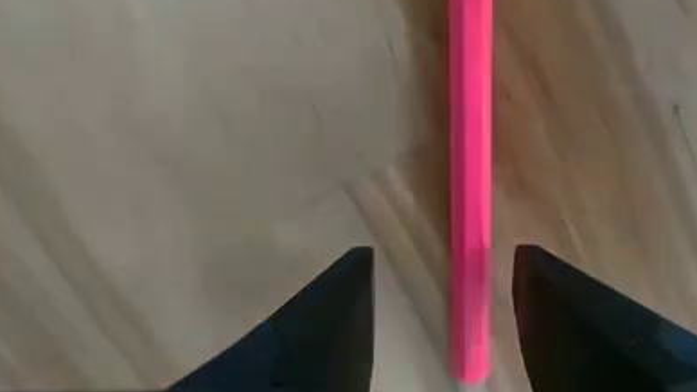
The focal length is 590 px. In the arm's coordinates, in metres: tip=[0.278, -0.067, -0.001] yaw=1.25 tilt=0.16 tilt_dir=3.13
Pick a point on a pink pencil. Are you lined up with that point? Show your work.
Pink pencil: pixel (473, 115)
Going straight down, the gripper lands at: (451, 256)
Offset right in the picture ≈ 0.004 m
Offset up in the picture ≈ 0.028 m
Picture right, in the arm's axes = (cos(yaw), sin(yaw)) = (cos(1.25), sin(1.25)) = (0.315, 0.949)
Picture up, in the arm's axes = (-sin(yaw), cos(yaw)) = (-0.949, 0.315)
Move = offset right × picture right + offset up × picture up = 0.004 × (0.315, 0.949) + 0.028 × (-0.949, 0.315) = (-0.025, 0.013) m
Target = tip + move = (0.278, -0.067) + (-0.025, 0.013) = (0.253, -0.054) m
Length of the move = √((-0.025)² + 0.013²) = 0.028 m
Lined up (within 0.02 m)? 0.028 ≥ 0.02, so no
